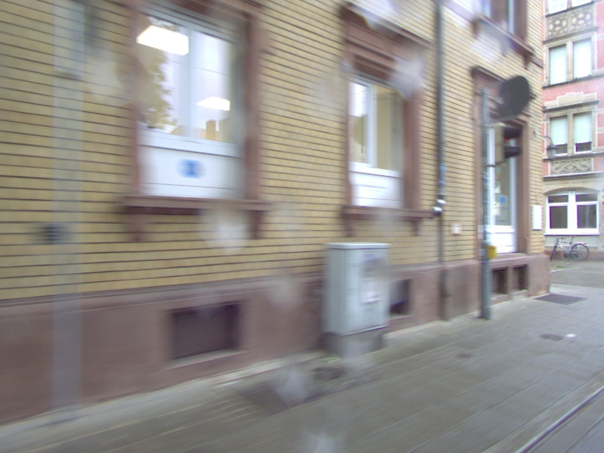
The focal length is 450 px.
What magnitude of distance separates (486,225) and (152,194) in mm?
6779

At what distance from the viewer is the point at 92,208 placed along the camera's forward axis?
3567 mm

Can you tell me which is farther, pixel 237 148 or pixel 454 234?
pixel 454 234

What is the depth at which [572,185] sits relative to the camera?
2181 cm

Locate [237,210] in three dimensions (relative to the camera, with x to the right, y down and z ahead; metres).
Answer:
(-0.66, -0.15, 4.53)

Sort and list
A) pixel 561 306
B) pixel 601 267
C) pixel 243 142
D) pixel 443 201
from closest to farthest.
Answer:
pixel 243 142 < pixel 443 201 < pixel 561 306 < pixel 601 267

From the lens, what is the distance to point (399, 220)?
6420 millimetres

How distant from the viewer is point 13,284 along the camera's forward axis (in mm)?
3178

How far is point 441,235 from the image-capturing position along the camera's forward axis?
722 cm

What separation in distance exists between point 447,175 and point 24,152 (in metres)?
5.94

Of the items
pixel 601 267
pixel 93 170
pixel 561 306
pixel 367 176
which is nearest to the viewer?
pixel 93 170

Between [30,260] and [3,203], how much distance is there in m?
0.44

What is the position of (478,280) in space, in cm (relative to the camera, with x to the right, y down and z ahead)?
(290, 85, 766)

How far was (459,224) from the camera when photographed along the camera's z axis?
7.45 m

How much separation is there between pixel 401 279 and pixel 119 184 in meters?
4.09

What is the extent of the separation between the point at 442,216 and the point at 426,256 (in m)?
0.72

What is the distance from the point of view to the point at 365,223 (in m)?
5.95

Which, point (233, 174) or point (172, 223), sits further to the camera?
point (233, 174)

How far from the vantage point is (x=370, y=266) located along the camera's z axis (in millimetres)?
5242

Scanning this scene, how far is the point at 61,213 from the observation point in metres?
3.41

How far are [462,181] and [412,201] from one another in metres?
1.36

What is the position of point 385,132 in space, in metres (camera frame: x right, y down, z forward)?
(1.32, -1.45, 7.31)
